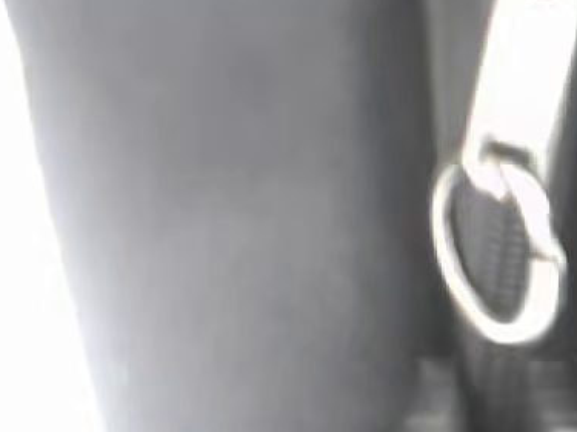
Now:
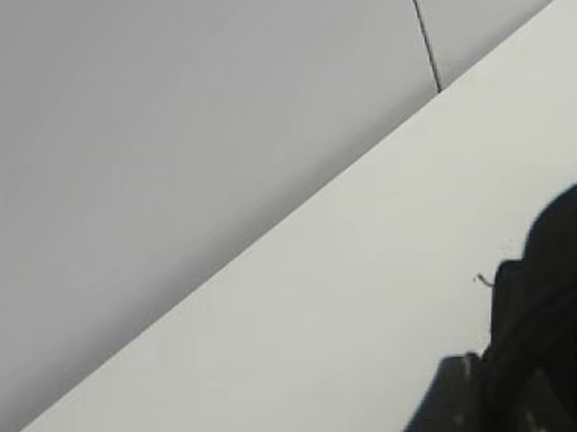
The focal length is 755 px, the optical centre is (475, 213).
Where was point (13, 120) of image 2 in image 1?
out of view
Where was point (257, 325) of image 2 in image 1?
out of view
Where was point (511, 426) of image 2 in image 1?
on the gripper
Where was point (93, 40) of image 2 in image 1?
out of view
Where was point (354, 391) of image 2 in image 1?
out of view
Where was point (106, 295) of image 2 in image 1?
out of view
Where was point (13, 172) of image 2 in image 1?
out of view
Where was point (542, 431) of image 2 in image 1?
on the gripper
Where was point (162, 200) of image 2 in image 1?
out of view
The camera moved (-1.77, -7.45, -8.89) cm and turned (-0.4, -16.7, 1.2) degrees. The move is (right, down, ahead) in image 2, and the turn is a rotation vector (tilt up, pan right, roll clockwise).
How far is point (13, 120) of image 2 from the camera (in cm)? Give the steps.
Same point in image 1: out of view, so can't triangulate
Depth ~ 35.9 cm
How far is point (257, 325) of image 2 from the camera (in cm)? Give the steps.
Same point in image 1: out of view, so can't triangulate
Depth ~ 36.7 cm
